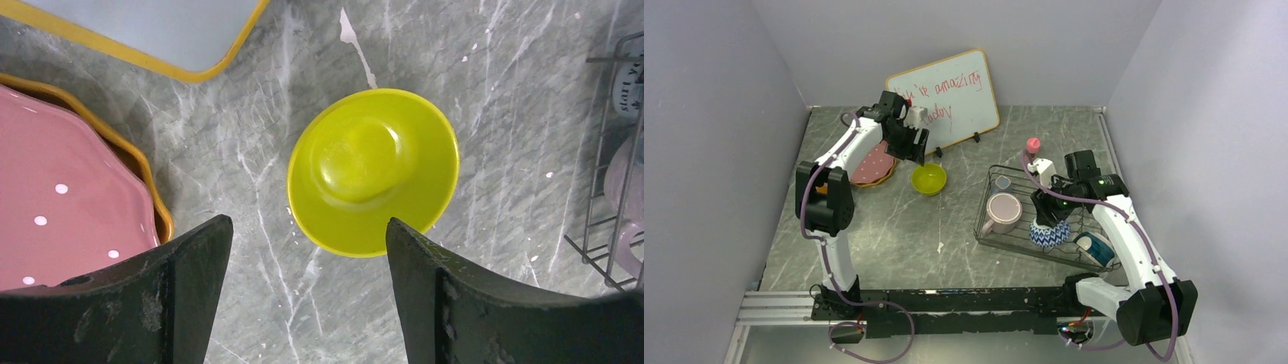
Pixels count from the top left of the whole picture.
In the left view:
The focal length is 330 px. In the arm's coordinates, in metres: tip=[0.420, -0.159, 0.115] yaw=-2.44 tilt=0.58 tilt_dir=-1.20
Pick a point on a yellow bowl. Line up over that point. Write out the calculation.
Yellow bowl: pixel (372, 171)
Spot straight below the gripper: (293, 183)
Gap right in the picture ≈ 0.065 m
Gap up in the picture ≈ -0.009 m (measured parallel to the ground, though from here the point appears above the landing spot)
Picture right, in the arm's axes = (cos(yaw), sin(yaw)) = (cos(-2.44), sin(-2.44)) = (-0.764, -0.645)
Picture up, in the arm's axes = (-sin(yaw), cos(yaw)) = (0.645, -0.764)
Move = gap right × picture right + gap up × picture up = 0.065 × (-0.764, -0.645) + (-0.009) × (0.645, -0.764) = (-0.055, -0.035) m
New position = tip + move = (0.420, -0.159) + (-0.055, -0.035) = (0.365, -0.194) m
Distance to move = √((-0.055)² + (-0.035)²) = 0.065 m
Lined up before moving (within 0.02 m)? 0.065 ≥ 0.02, so no
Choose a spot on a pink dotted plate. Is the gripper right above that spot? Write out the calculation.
Pink dotted plate: pixel (61, 205)
Spot straight below the gripper: (293, 183)
Gap right in the picture ≈ -0.139 m
Gap up in the picture ≈ -0.012 m
Picture right, in the arm's axes = (cos(yaw), sin(yaw)) = (cos(-2.44), sin(-2.44)) = (-0.764, -0.645)
Picture up, in the arm's axes = (-sin(yaw), cos(yaw)) = (0.645, -0.764)
Move = gap right × picture right + gap up × picture up = -0.139 × (-0.764, -0.645) + (-0.012) × (0.645, -0.764) = (0.098, 0.099) m
New position = tip + move = (0.420, -0.159) + (0.098, 0.099) = (0.518, -0.060) m
Distance to move = √(0.098² + 0.099²) = 0.139 m
Lined up (within 0.02 m)? 0.139 ≥ 0.02, so no
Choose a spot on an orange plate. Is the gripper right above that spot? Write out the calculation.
Orange plate: pixel (144, 174)
Spot straight below the gripper: (293, 183)
Gap right in the picture ≈ -0.089 m
Gap up in the picture ≈ 0.003 m
Picture right, in the arm's axes = (cos(yaw), sin(yaw)) = (cos(-2.44), sin(-2.44)) = (-0.764, -0.645)
Picture up, in the arm's axes = (-sin(yaw), cos(yaw)) = (0.645, -0.764)
Move = gap right × picture right + gap up × picture up = -0.089 × (-0.764, -0.645) + 0.003 × (0.645, -0.764) = (0.070, 0.055) m
New position = tip + move = (0.420, -0.159) + (0.070, 0.055) = (0.490, -0.104) m
Distance to move = √(0.070² + 0.055²) = 0.089 m
Lined up (within 0.02 m)? 0.089 ≥ 0.02, so no
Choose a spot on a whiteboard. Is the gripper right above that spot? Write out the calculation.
Whiteboard: pixel (151, 30)
Spot straight below the gripper: (293, 183)
Gap right in the picture ≈ -0.061 m
Gap up in the picture ≈ 0.081 m
Picture right, in the arm's axes = (cos(yaw), sin(yaw)) = (cos(-2.44), sin(-2.44)) = (-0.764, -0.645)
Picture up, in the arm's axes = (-sin(yaw), cos(yaw)) = (0.645, -0.764)
Move = gap right × picture right + gap up × picture up = -0.061 × (-0.764, -0.645) + 0.081 × (0.645, -0.764) = (0.099, -0.023) m
New position = tip + move = (0.420, -0.159) + (0.099, -0.023) = (0.519, -0.182) m
Distance to move = √(0.099² + (-0.023)²) = 0.102 m
Lined up (within 0.02 m)? 0.102 ≥ 0.02, so no
